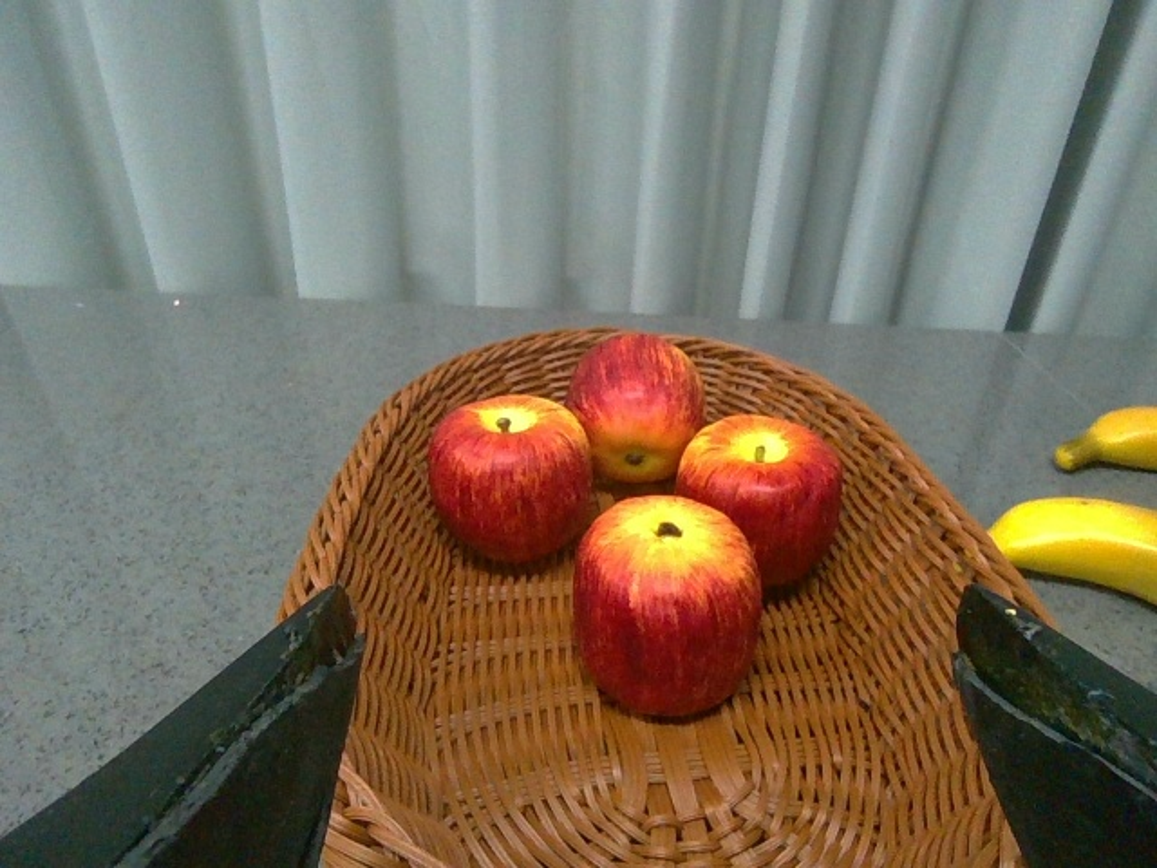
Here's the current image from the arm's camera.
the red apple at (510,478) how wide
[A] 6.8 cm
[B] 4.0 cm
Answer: A
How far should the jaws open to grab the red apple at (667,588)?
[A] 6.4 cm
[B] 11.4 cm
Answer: A
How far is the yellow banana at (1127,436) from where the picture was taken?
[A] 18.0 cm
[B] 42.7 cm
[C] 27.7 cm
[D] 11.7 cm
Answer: B
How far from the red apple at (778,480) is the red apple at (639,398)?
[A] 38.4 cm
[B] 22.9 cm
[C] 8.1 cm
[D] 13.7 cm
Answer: C
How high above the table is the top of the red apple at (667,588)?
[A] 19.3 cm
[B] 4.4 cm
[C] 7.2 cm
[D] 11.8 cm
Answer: C
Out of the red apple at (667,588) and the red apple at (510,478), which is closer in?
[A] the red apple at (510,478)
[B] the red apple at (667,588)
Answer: B
